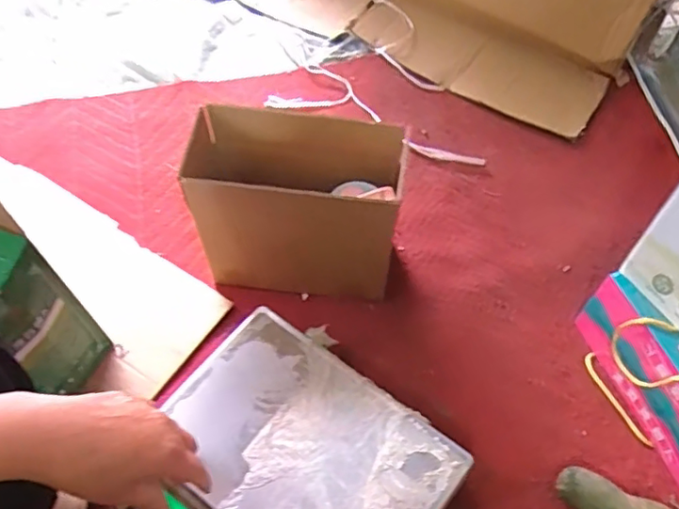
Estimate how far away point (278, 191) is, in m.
0.77
